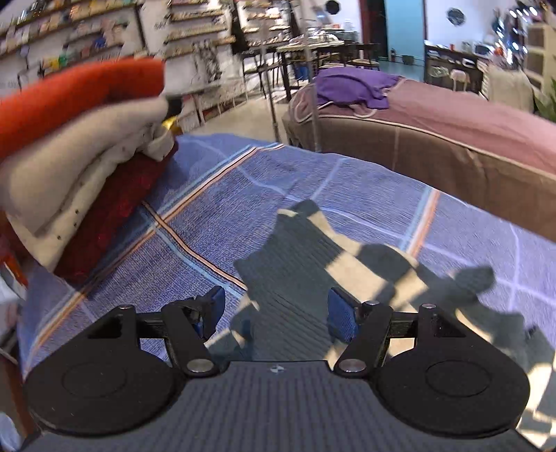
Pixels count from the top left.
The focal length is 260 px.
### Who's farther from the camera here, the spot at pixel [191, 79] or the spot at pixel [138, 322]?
the spot at pixel [191, 79]

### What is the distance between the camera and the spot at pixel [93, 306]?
248mm

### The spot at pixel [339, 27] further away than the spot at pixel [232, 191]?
yes

